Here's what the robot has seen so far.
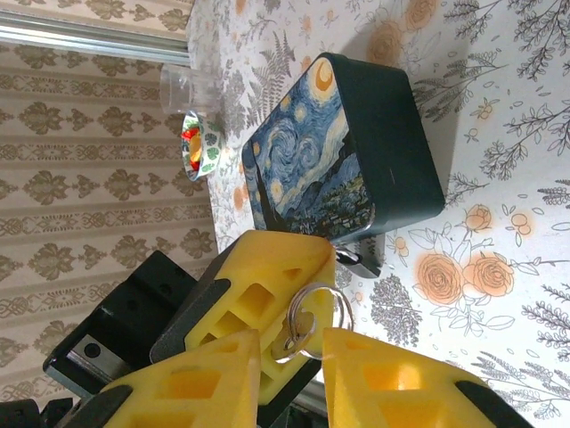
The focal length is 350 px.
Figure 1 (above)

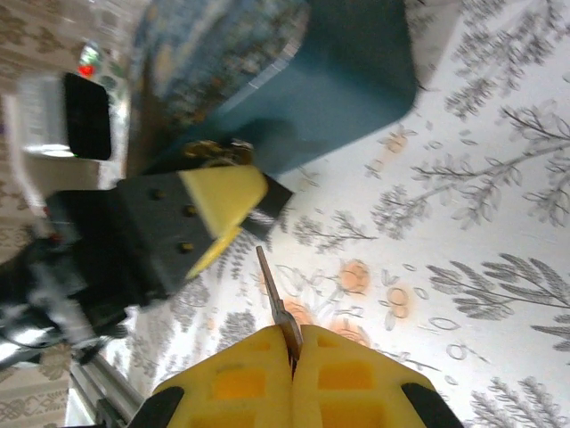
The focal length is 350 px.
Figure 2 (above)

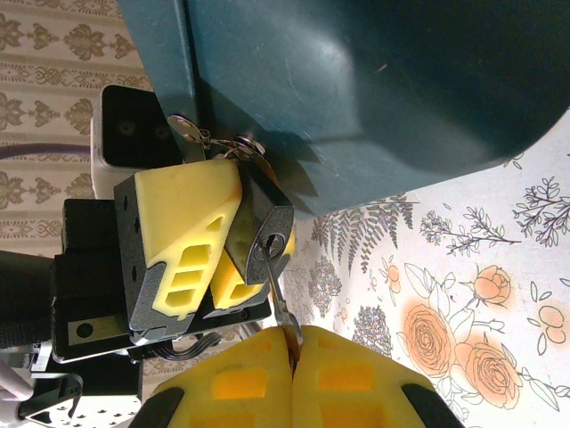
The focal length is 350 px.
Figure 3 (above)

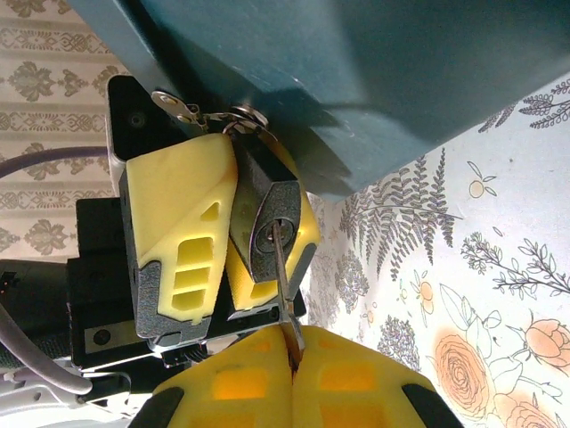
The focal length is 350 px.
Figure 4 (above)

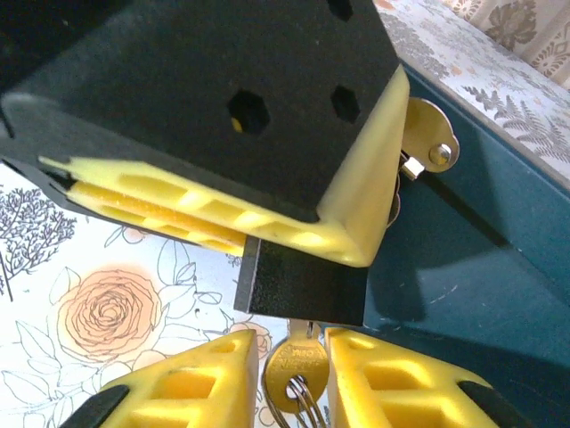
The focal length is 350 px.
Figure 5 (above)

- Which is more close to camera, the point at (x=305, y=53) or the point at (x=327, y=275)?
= point at (x=305, y=53)
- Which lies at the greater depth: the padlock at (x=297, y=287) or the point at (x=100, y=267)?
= point at (x=100, y=267)
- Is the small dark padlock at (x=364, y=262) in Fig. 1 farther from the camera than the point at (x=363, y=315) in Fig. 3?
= Yes.
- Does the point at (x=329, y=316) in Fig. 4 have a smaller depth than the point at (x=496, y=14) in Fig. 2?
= No.
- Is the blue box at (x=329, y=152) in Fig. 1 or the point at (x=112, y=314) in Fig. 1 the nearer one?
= point at (x=112, y=314) in Fig. 1
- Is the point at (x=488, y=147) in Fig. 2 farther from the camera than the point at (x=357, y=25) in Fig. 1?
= No.
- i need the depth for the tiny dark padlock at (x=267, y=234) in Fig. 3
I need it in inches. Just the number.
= 4
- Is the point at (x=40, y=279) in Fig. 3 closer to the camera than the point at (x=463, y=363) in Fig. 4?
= No.
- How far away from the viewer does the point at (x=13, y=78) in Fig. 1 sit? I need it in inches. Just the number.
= 26
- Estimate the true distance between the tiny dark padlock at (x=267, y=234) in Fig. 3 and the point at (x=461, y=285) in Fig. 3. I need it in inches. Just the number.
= 4
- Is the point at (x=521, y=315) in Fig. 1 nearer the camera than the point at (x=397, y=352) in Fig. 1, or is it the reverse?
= point at (x=397, y=352) in Fig. 1
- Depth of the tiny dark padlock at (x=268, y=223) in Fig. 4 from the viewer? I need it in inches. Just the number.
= 3
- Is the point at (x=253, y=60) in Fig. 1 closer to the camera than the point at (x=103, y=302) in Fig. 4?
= No.
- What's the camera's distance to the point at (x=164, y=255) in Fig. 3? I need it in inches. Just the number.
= 4
